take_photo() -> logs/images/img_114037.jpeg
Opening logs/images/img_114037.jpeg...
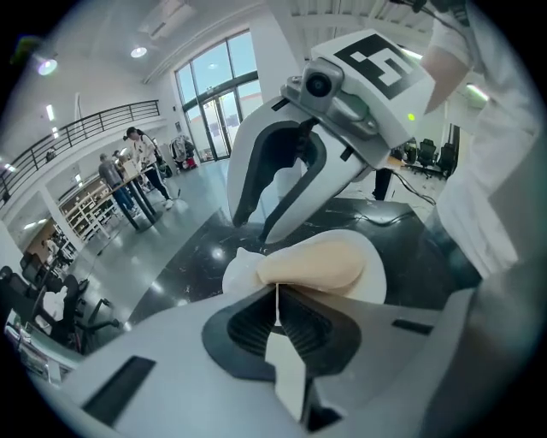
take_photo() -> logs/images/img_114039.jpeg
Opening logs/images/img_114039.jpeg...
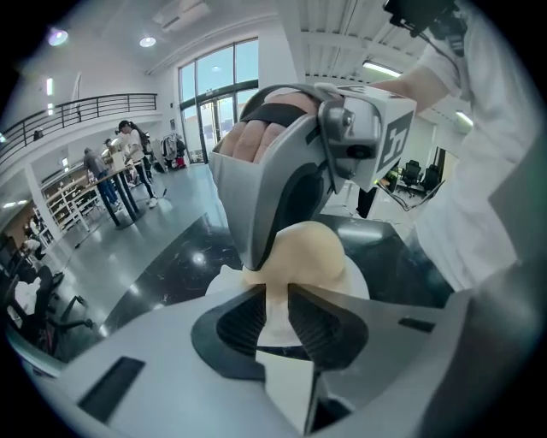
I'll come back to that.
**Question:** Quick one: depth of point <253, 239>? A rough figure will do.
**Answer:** 10 cm.

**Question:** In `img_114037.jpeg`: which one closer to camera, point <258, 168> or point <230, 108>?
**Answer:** Point <258, 168>.

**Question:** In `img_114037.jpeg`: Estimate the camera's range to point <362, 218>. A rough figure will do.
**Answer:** 24 cm.

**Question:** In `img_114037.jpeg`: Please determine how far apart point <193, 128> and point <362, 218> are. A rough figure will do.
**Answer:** 618 cm.

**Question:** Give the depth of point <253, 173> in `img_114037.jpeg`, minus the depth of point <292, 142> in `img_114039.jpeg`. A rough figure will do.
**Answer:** 3 cm.

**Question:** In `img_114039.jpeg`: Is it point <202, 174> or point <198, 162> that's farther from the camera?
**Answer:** Point <198, 162>.

